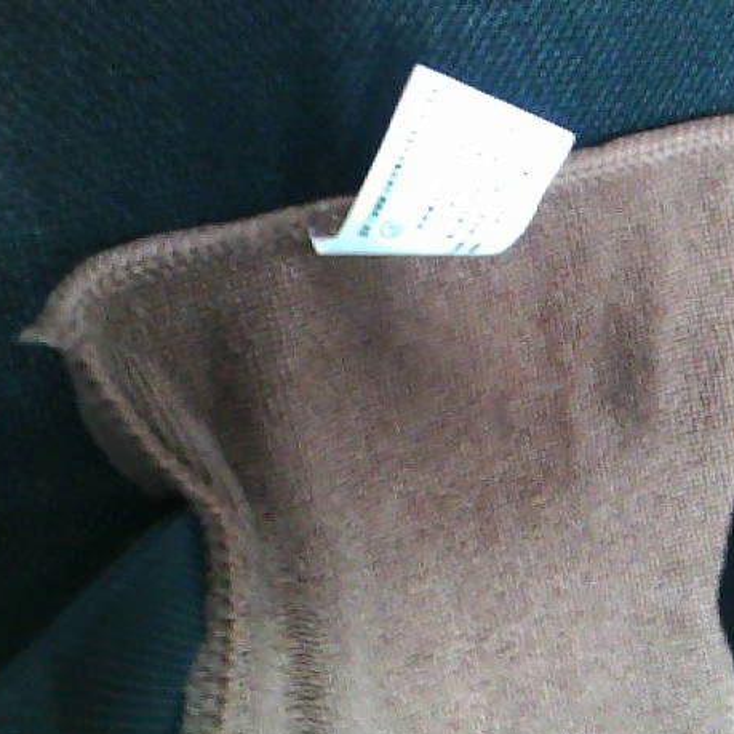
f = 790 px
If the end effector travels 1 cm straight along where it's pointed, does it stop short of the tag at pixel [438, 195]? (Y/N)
Y
